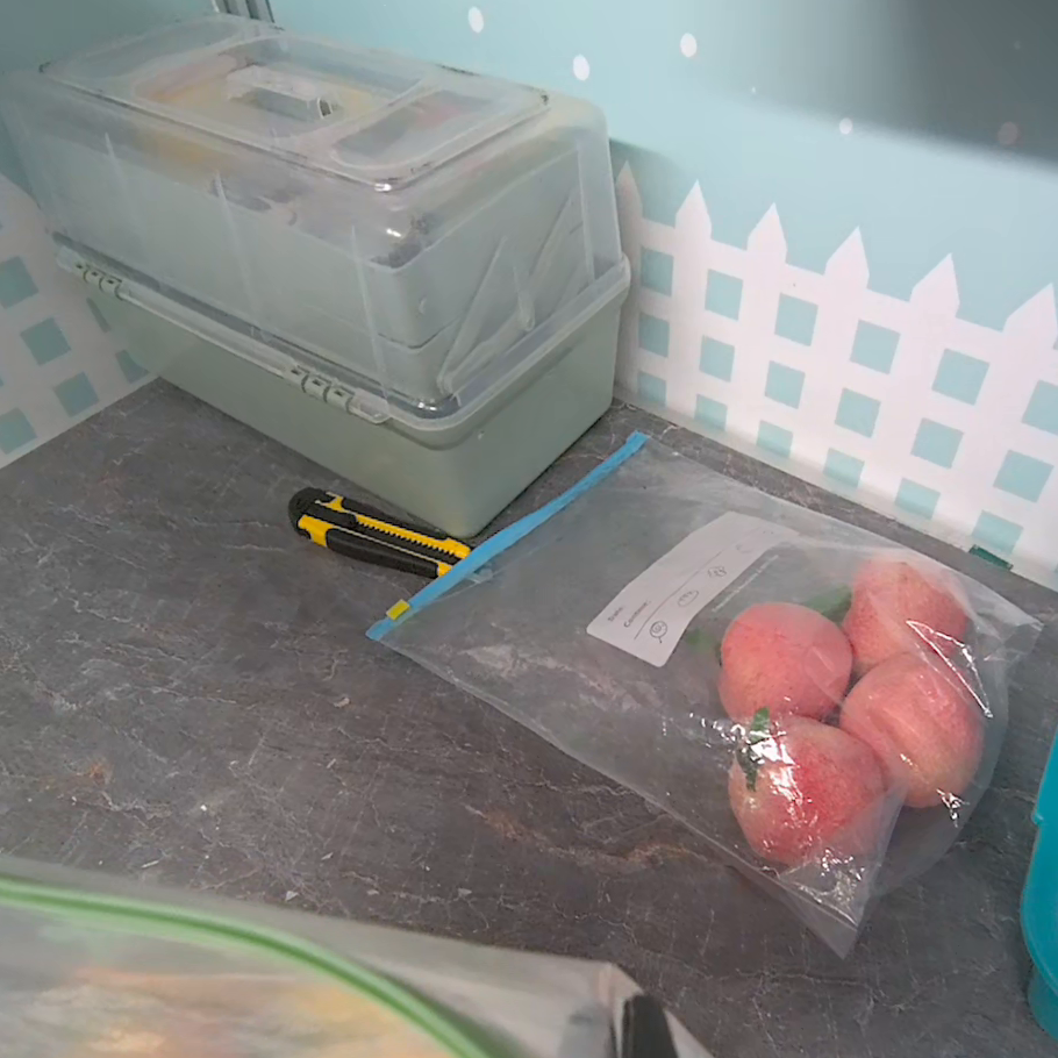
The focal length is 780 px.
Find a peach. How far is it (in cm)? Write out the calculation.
Position in the image: (788, 659)
Opposite edges: (721, 662), (852, 662)
Span in pixels = 852 − 721 = 131 px
Real span ≈ 7.1 cm
Distance from the camera = focal length × real span / span in pixels = 780 × 7.1 / 131 = 42.3 cm
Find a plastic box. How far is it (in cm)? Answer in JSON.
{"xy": [331, 223], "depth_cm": 42.4}
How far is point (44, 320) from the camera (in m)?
0.67
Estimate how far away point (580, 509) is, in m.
0.57
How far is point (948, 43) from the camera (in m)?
0.43
